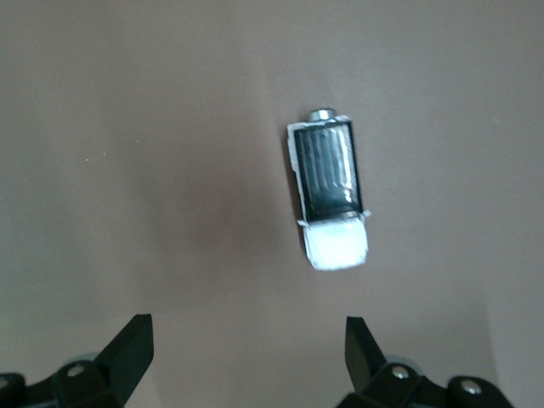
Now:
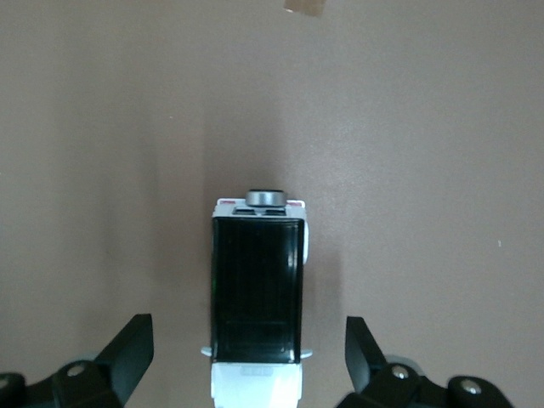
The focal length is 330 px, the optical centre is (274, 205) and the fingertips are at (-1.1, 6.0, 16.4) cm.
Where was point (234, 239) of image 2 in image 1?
[309, 142]
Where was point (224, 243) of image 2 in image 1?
[303, 146]
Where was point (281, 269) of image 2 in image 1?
[341, 156]
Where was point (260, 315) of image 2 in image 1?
[334, 187]
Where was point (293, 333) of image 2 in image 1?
[356, 196]
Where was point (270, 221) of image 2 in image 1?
[328, 125]
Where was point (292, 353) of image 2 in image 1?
[357, 209]
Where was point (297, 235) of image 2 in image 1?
[347, 132]
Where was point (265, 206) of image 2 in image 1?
[322, 120]
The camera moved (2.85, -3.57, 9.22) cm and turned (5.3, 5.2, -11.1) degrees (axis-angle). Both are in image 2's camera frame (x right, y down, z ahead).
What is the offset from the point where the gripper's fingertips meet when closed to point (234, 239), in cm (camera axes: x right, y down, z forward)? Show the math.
Same point in image 1: (309, 142)
Lens distortion: small
Corrected for the turn = (309, 142) rotated by (-5.3, -5.2, 11.1) degrees = (287, 178)
Shift in y = 178 - 239 = -61 px
Pixels from centre = 178 - 205 = -27 px
Depth = (focal length · move down - pixels from centre · move ahead) / shift = (330 · (-3.57) - (-27) · 9.22) / (-61) = (-1178.1 - (-248.94)) / (-61) = -929.16 / (-61) = 15.2 cm
Right of the camera = (x - centre x) · depth / focal length = (234 - 274) · 15.2 / 330 = -1.8 cm
Down from the camera = (y - centre y) · depth / focal length = (239 - 205) · 15.2 / 330 = 1.6 cm
Offset = (right, down, depth) - fingertips = (-1.8, 1.6, 15.2) - (-1.1, 6.0, 16.4) = (-0.7, -4.4, -1.2) cm
Would the fingertips close on that exact spot? no
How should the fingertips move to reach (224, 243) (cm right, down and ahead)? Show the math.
Same point in image 1: (303, 146)
Lens distortion: small
Corrected for the turn = (303, 146) rotated by (-5.3, -5.2, 11.1) degrees = (281, 181)
Shift in y = 181 - 243 = -62 px
Pixels from centre = 181 - 205 = -24 px
Depth = (focal length · move down - pixels from centre · move ahead) / shift = (330 · (-3.57) - (-24) · 9.22) / (-62) = (-1178.1 - (-221.28)) / (-62) = -956.82 / (-62) = 15.4 cm
Right of the camera = (x - centre x) · depth / focal length = (224 - 274) · 15.4 / 330 = -2.3 cm
Down from the camera = (y - centre y) · depth / focal length = (243 - 205) · 15.4 / 330 = 1.8 cm
Offset = (right, down, depth) - fingertips = (-2.3, 1.8, 15.4) - (-1.1, 6.0, 16.4) = (-1.2, -4.2, -1.0) cm
Would the fingertips close on that exact spot? no
